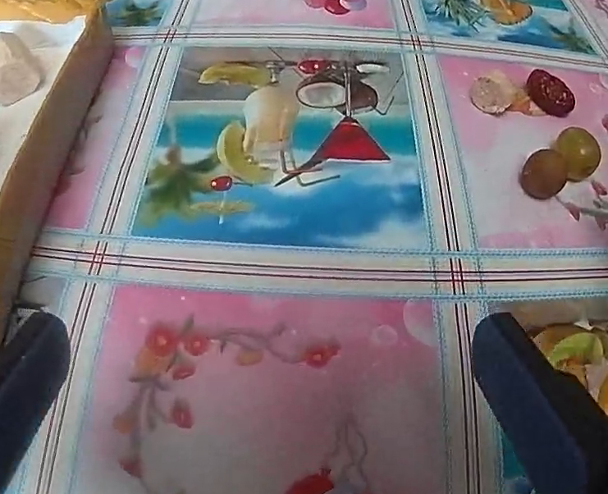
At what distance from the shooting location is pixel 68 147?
21.3cm

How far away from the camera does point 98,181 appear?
213 mm

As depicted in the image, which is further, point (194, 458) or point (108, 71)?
point (108, 71)

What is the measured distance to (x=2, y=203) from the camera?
15.7 cm

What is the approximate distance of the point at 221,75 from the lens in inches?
9.86

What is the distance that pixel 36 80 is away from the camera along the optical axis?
9.23 inches

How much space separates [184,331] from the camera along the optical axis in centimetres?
17.9

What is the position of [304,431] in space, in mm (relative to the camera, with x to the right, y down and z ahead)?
(1, 62, 162)

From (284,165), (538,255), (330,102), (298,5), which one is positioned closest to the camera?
(538,255)

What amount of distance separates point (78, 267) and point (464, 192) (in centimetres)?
16.8

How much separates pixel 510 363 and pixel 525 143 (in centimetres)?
17.2

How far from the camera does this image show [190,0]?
292 mm

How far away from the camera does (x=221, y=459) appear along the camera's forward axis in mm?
155

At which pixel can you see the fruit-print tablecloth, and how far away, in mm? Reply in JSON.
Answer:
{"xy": [277, 183], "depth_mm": 216}

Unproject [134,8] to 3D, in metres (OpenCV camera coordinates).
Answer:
(-0.110, -0.153, 0.287)

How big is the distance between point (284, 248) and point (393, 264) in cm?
4.4

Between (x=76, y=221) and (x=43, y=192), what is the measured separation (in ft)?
0.064

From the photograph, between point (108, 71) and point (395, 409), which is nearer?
point (395, 409)
